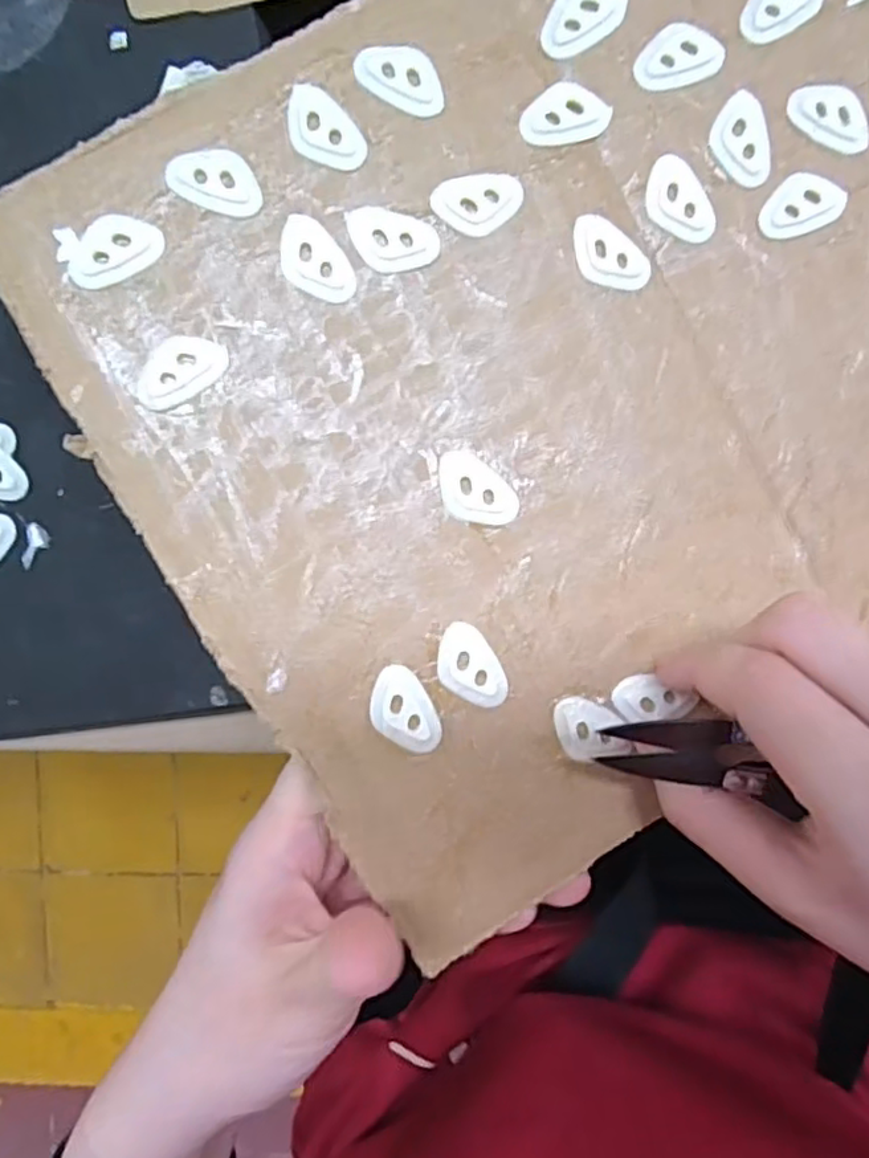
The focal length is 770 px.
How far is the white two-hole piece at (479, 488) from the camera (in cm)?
22.2
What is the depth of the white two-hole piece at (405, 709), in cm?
21.9
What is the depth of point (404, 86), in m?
0.212
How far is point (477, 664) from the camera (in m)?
0.220
